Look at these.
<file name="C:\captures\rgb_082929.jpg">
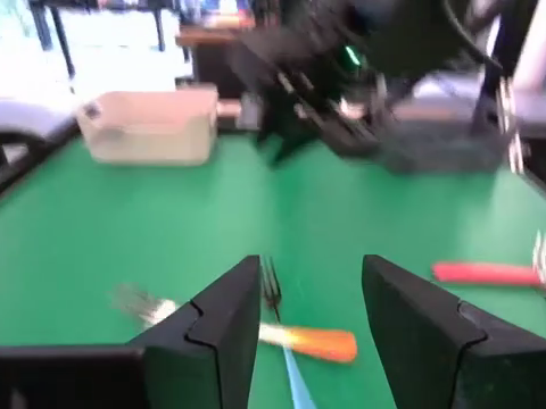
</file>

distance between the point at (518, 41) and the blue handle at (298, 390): 0.621 metres
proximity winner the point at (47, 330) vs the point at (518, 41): The point at (47, 330)
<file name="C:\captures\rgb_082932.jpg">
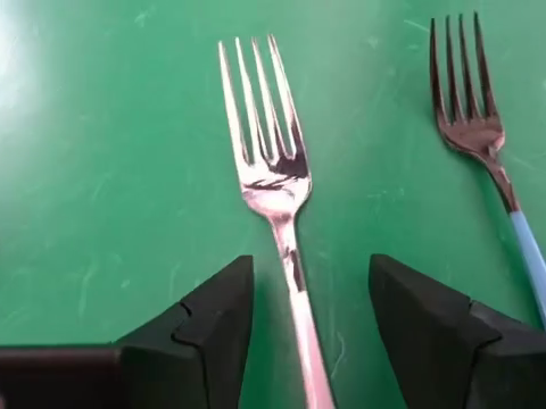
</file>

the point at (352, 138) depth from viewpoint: 0.126 metres
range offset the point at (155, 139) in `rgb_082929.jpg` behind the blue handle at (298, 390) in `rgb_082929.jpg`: 0.276 metres
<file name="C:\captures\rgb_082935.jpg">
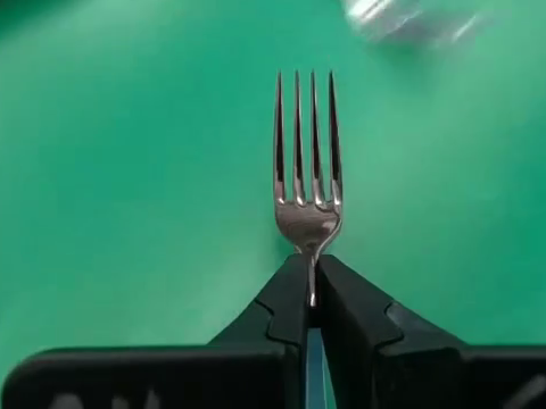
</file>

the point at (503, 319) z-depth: 0.130 metres
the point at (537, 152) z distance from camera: 0.167 metres
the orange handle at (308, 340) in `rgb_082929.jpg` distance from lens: 0.285 metres
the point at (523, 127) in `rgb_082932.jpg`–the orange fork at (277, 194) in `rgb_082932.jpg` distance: 0.082 metres
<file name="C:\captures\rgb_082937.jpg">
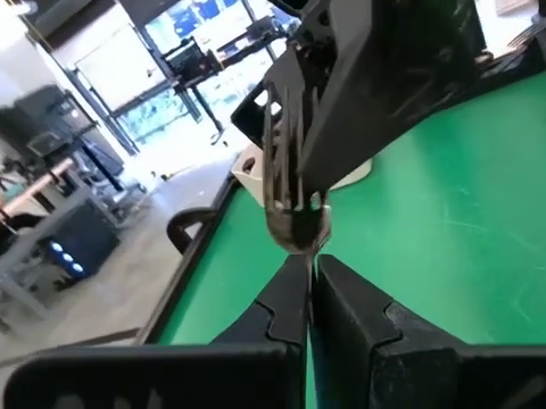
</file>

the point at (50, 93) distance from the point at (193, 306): 4.105 metres
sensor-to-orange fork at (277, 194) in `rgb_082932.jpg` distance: 0.118 metres
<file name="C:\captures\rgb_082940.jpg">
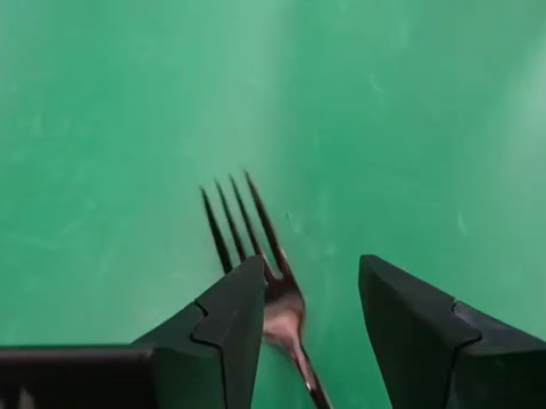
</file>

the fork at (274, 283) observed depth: 0.149 metres
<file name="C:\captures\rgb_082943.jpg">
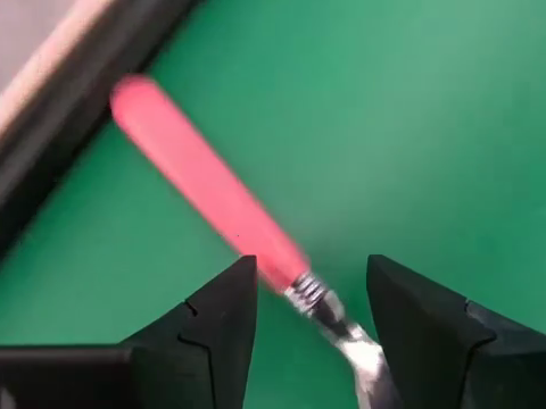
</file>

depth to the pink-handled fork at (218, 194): 0.118 metres
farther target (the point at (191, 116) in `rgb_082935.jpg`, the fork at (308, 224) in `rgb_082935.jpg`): The point at (191, 116) in `rgb_082935.jpg`
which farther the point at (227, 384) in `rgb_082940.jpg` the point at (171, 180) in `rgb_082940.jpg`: The point at (171, 180) in `rgb_082940.jpg`
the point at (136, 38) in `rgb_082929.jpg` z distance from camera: 3.890 metres
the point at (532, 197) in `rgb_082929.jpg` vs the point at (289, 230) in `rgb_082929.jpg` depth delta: 0.070 metres
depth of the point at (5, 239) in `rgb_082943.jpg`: 0.126 metres
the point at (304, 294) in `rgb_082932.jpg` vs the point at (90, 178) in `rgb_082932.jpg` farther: The point at (90, 178) in `rgb_082932.jpg`
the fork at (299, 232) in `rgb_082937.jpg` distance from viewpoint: 0.113 metres
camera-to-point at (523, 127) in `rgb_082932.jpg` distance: 0.117 metres
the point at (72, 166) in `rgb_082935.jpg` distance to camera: 0.146 metres
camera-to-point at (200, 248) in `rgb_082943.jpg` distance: 0.123 metres
